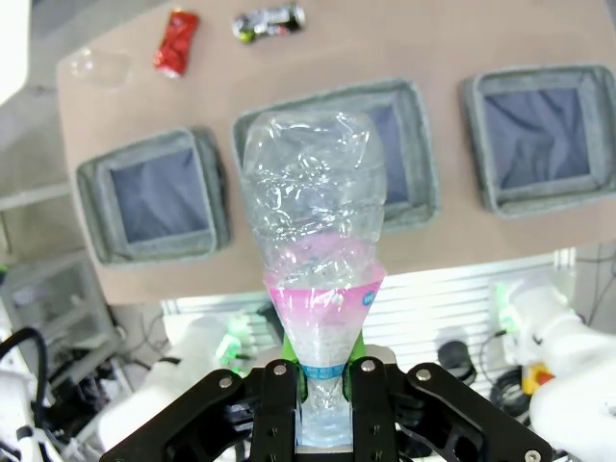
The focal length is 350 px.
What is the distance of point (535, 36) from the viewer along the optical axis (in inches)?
17.67

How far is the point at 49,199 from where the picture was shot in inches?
67.93

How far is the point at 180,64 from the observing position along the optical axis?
1.793ft

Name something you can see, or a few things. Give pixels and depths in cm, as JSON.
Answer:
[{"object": "pink-labelled bottle", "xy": [313, 242], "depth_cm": 10.8}]

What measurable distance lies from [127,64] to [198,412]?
2.362 feet

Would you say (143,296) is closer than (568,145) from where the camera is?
No

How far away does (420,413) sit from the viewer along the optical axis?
9.6cm

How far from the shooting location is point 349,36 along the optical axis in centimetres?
51.4

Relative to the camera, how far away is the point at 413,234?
58.4 centimetres

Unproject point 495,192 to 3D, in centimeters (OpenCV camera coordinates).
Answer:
(31.6, -7.9, 53.0)

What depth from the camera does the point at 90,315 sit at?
5.804 ft

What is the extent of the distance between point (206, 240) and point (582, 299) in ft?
5.80

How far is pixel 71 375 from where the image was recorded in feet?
4.64

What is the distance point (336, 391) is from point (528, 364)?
80.6 cm

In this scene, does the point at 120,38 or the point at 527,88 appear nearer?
the point at 527,88

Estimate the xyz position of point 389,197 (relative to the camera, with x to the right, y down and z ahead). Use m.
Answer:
(0.136, -0.069, 0.567)

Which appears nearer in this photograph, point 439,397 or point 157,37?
point 439,397

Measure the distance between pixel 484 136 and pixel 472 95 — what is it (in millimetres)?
61
